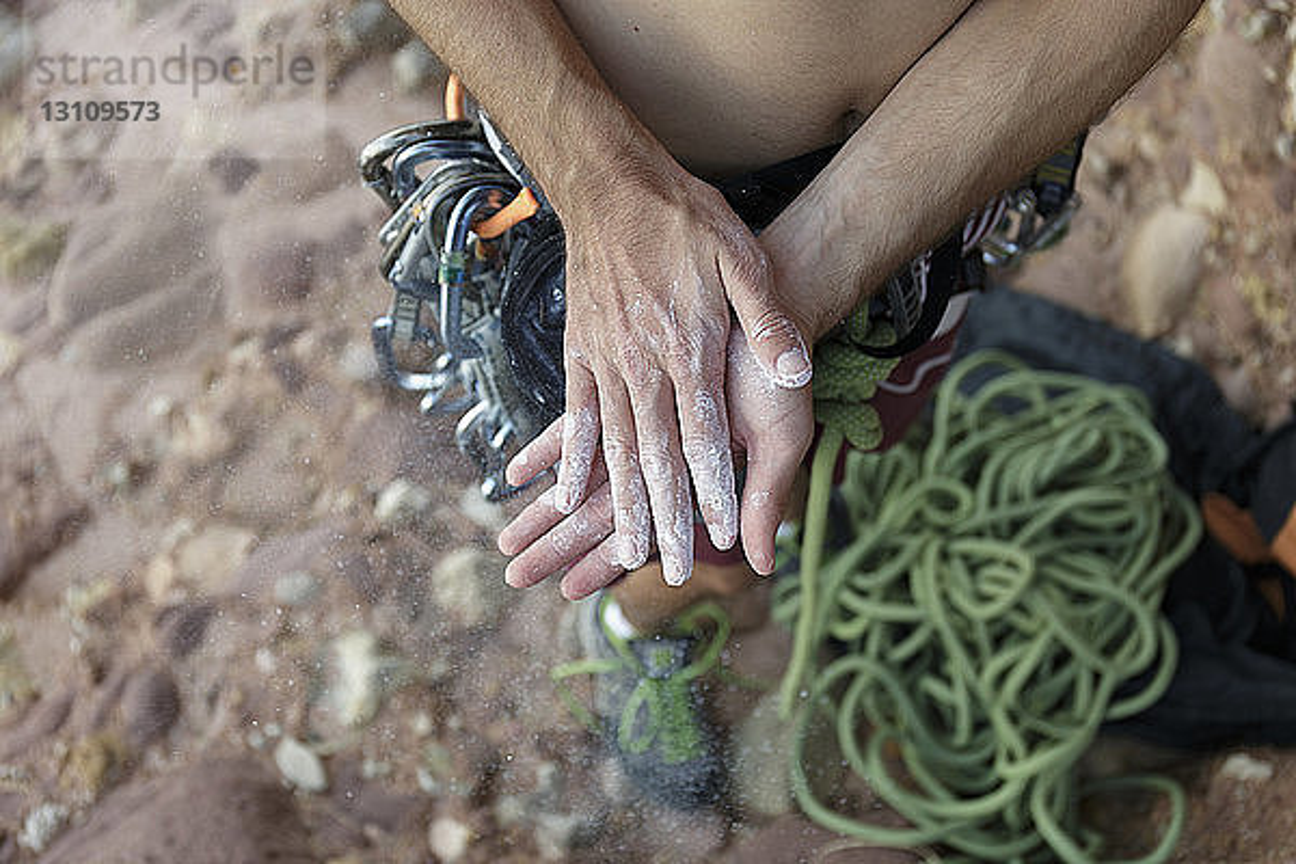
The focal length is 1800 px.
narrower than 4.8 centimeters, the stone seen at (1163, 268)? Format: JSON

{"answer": false}

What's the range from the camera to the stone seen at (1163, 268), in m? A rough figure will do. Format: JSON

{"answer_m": 1.45}

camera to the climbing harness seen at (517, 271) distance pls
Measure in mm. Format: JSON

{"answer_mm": 823}

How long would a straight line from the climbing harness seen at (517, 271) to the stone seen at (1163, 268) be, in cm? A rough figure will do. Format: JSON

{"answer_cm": 79}

